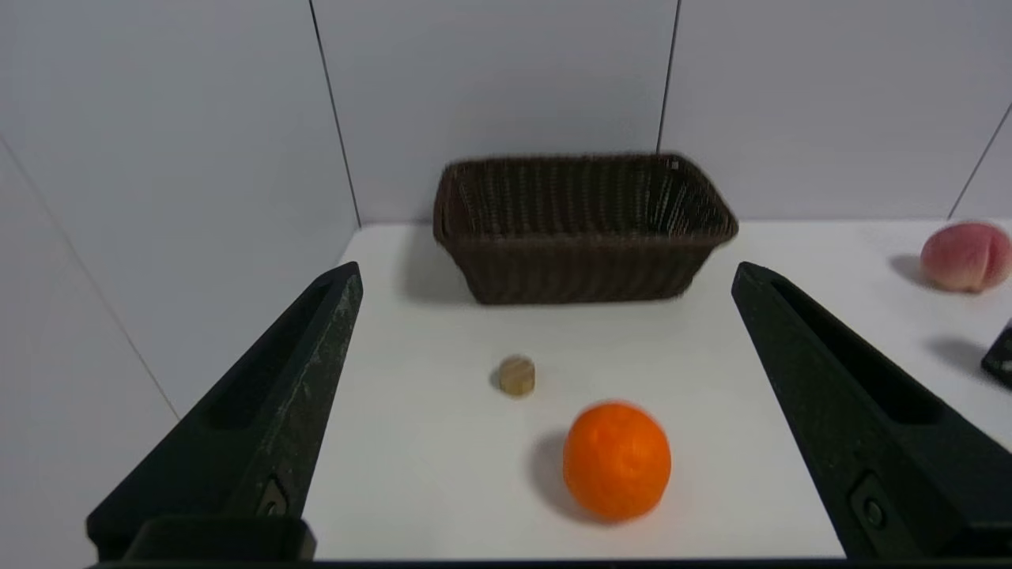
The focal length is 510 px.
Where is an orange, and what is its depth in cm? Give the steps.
Position in the image: (616, 461)
Edge pixels: (617, 401), (617, 523)
Size in the image = 523 - 401 = 122 px
Physical size ≈ 7.9 cm
Distance = focal length · physical size / size in the image = 510 · 7.9 / 122 = 33.0 cm
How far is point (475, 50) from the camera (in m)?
0.56
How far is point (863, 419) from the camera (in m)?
0.08
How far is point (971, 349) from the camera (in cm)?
46.9
